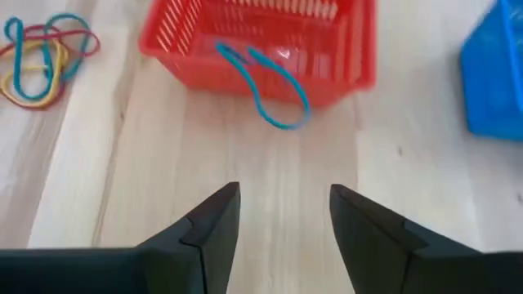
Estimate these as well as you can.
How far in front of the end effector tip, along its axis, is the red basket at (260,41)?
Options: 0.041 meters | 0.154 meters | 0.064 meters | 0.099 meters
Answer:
0.154 meters
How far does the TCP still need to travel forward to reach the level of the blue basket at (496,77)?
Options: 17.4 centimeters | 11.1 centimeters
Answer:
11.1 centimeters
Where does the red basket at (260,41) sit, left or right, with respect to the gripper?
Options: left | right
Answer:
left
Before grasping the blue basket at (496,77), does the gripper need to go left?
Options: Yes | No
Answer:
No
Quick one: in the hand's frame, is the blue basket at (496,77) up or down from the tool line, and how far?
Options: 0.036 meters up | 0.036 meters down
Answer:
0.036 meters up
